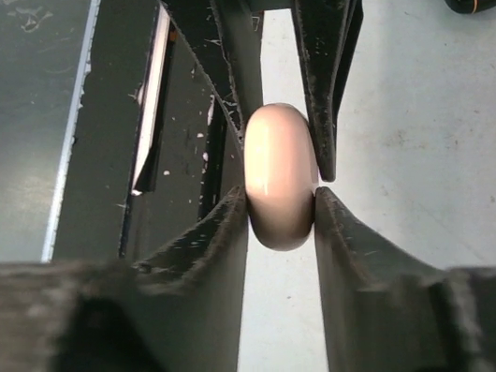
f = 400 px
How far off is the case near x=279, y=162 from the hand's fingertips (metres)? Roughly is fine. Reply in plain English.
Answer: It's 0.02m.
